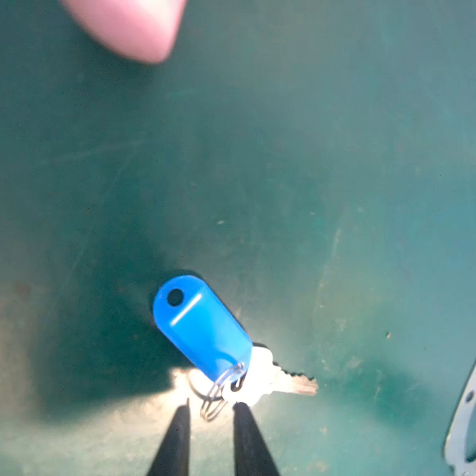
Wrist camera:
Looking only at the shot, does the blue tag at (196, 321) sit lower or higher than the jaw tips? higher
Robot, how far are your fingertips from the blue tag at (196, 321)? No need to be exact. about 3 centimeters
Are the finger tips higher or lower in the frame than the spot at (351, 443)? higher
